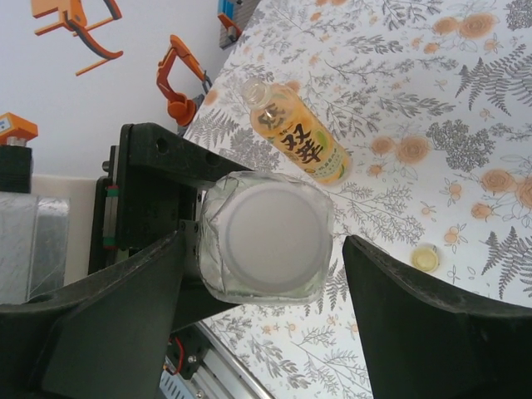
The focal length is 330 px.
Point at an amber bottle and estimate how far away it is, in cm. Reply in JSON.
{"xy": [297, 142], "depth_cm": 38.0}
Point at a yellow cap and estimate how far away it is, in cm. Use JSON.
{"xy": [426, 258], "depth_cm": 38.5}
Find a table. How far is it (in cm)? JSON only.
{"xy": [465, 100], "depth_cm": 42.0}
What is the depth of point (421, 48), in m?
0.481
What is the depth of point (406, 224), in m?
0.412
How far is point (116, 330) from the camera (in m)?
0.082
